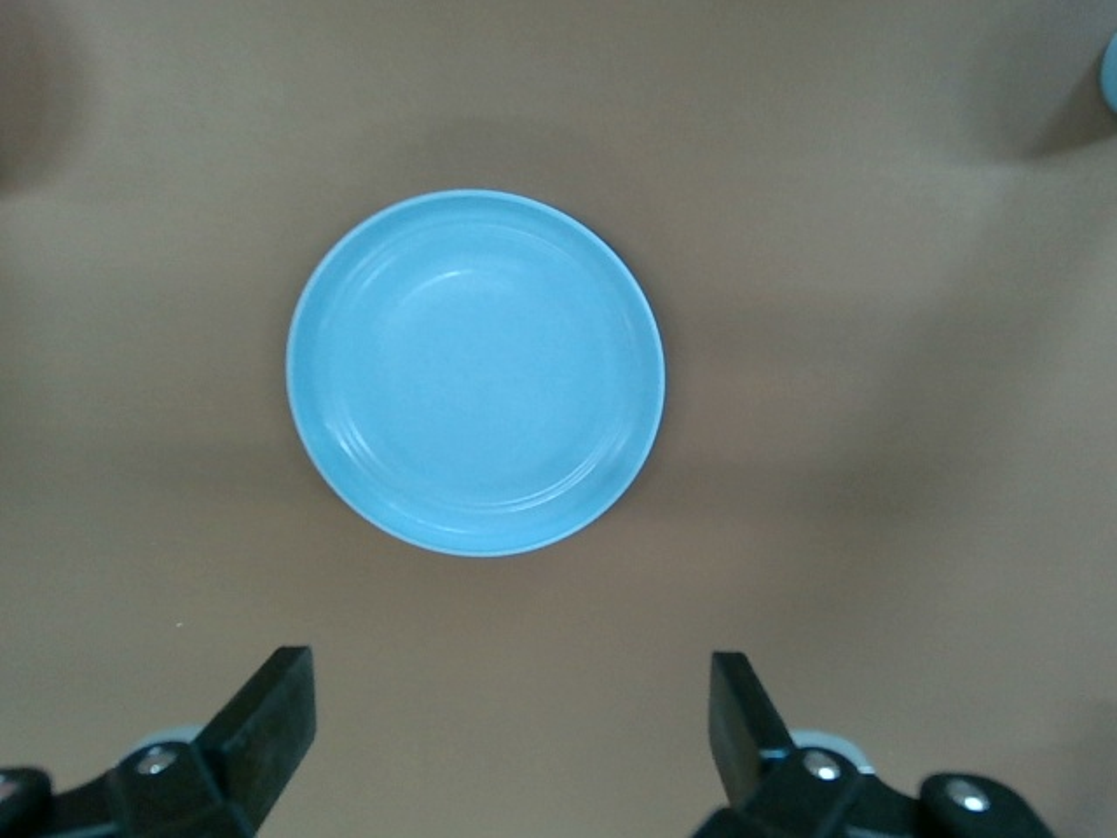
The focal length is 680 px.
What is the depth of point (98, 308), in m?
0.368
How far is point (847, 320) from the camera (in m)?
0.371
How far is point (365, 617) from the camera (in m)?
0.426
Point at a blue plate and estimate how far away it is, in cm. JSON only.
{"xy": [475, 353], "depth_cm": 37.1}
